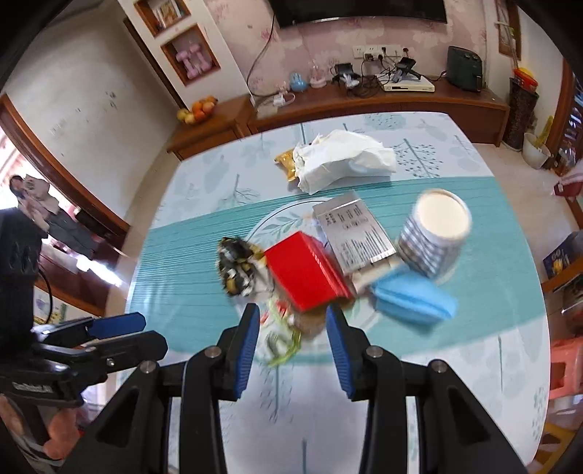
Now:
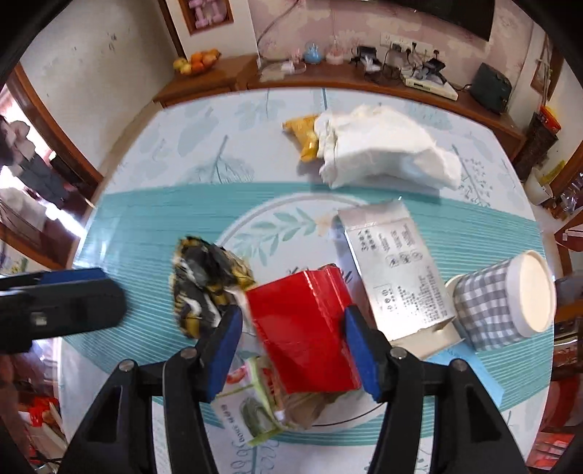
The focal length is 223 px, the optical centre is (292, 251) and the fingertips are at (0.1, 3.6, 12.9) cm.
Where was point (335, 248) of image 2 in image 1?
[316, 230]
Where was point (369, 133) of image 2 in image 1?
[323, 153]
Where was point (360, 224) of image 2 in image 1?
[326, 211]
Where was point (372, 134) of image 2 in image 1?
[325, 153]
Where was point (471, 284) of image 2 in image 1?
[404, 229]
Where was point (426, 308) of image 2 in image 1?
[371, 249]
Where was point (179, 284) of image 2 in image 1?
[221, 263]
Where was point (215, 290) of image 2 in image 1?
[242, 261]
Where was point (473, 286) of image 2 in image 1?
[405, 229]
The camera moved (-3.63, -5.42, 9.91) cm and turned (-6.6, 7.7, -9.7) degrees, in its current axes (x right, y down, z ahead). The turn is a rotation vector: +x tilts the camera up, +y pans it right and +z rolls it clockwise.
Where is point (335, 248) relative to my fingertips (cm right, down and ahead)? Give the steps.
In image 1: (316, 230)
Lens distortion: small
Corrected for the turn = (316, 230) rotated by (6.6, -7.7, 9.7) degrees = (292, 206)
Parallax in x = 292 - 335 = -43 px
Pixels from centre = 292 - 292 = 0 px
Depth = (focal length × move right - pixels from centre × move ahead) / parallax = (223 × (-3.63) - 0 × 9.91) / (-43) = (-809.49 - 0) / (-43) = -809.49 / (-43) = 18.8 cm
Right of the camera = (x - centre x) × depth / focal length = (335 - 292) × 18.8 / 223 = 3.6 cm
Down from the camera = (y - centre y) × depth / focal length = (248 - 251) × 18.8 / 223 = -0.3 cm
Offset = (right, down, depth) - fingertips = (3.6, -0.3, 18.8) - (0.1, 3.6, 12.9) = (3.5, -3.9, 5.9) cm
If I closed now, would that point be between the fingertips? no
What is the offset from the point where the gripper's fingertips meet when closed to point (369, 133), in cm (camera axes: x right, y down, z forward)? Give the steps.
In image 1: (323, 153)
Lens distortion: too large to triangulate
Depth ≈ 16.0 cm
Right of the camera ≈ 6.4 cm
Down from the camera ≈ -9.8 cm
Offset = (right, down, depth) - fingertips = (6.4, -9.8, 16.0) - (0.1, 3.6, 12.9) = (6.3, -13.4, 3.1) cm
If I closed now, would that point be between the fingertips? no
